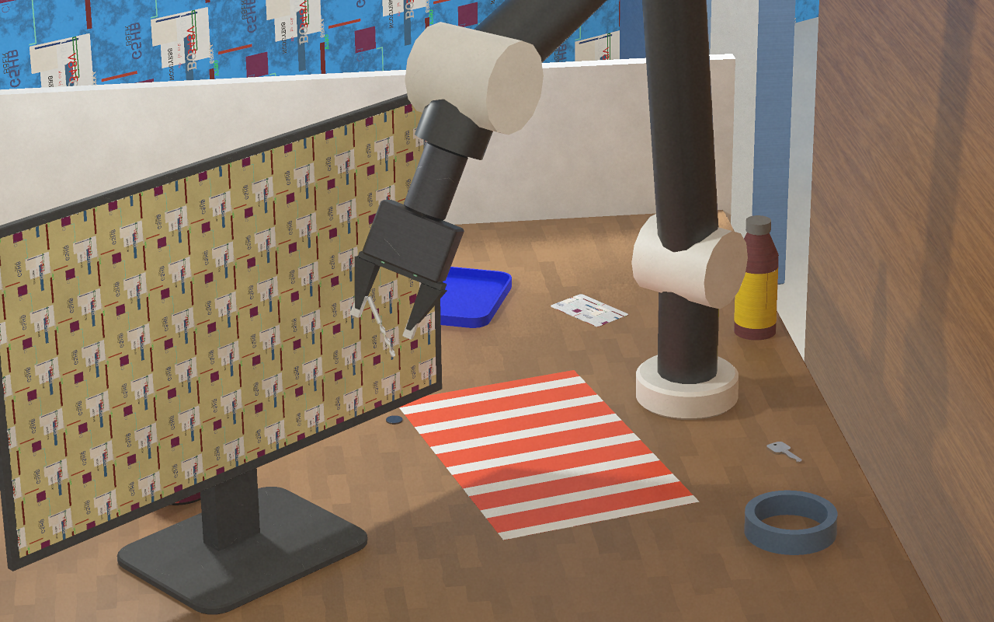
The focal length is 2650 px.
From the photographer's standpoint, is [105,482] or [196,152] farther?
[196,152]

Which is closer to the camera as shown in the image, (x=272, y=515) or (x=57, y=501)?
(x=57, y=501)

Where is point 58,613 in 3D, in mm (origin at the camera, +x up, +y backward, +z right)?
(-300, -2623, -434)

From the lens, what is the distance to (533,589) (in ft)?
8.717

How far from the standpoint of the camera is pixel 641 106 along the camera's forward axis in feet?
11.485

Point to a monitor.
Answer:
(206, 354)

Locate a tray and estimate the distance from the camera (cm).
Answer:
[473, 296], 331.2 cm

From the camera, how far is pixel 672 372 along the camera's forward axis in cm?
300.4

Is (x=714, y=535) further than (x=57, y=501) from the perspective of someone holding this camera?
Yes

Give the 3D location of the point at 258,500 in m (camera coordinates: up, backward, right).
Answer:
(-0.195, -2.733, -0.246)

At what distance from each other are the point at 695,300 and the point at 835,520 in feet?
1.119

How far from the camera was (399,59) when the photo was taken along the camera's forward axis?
582.7 centimetres

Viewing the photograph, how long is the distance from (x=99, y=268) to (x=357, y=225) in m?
0.323

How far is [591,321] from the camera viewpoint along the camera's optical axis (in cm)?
324.6

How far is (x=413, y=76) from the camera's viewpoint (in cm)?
249.8

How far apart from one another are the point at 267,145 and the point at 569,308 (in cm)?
78.0

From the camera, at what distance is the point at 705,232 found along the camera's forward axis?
292.9cm

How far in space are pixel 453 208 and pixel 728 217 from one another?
1.226 feet

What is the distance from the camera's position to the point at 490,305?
10.780 feet
